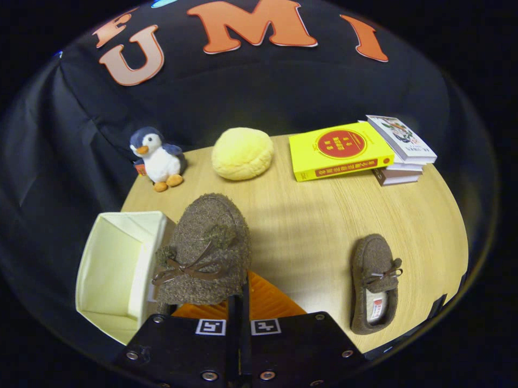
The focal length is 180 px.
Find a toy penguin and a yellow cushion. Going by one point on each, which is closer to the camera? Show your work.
Toy penguin: at (157, 157), depth ≈ 48.3 cm
Yellow cushion: at (242, 153), depth ≈ 40.9 cm
Compare the depths: 40.9 < 48.3
Closer to the camera: yellow cushion
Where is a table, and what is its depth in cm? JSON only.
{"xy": [310, 226], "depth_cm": 36.2}
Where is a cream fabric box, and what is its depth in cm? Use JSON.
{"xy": [118, 269], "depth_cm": 32.1}
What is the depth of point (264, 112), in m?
0.564
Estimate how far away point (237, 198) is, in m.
0.456
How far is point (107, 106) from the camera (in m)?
0.569
